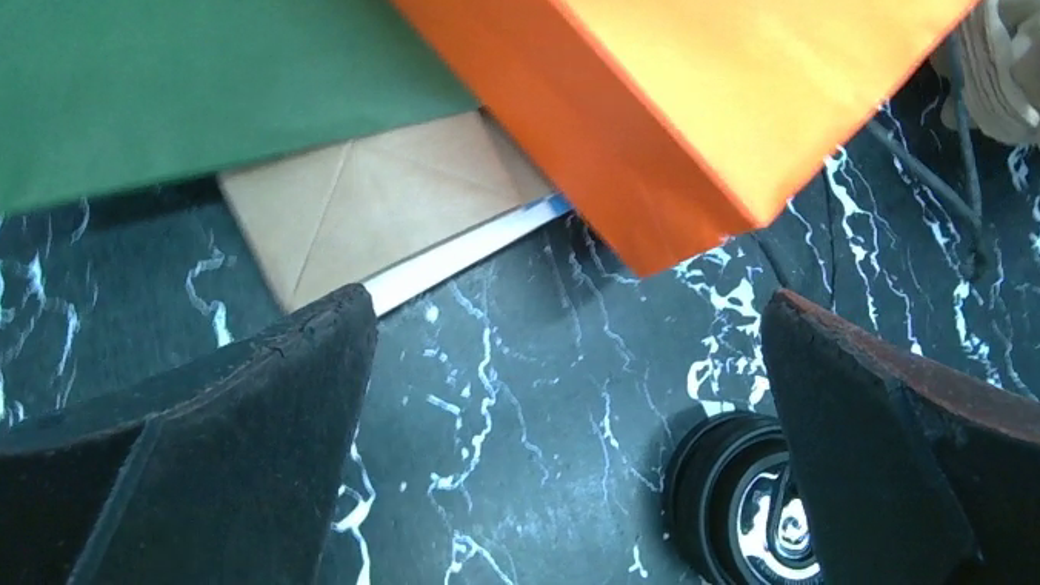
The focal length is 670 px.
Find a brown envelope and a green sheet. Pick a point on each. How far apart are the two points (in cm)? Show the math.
Brown envelope: pixel (346, 207), depth ≈ 29.5 cm
Green sheet: pixel (179, 45), depth ≈ 28.2 cm
Difference in the image plane ≈ 9.7 cm
Depth difference = 29.5 − 28.2 = 1.3 cm
Straight-line distance = √(difference in the image plane² + depth difference²) = √(9.7² + 1.3²) = 9.8 cm
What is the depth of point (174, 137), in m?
0.27
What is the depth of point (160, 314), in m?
0.30
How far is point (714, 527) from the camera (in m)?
0.31
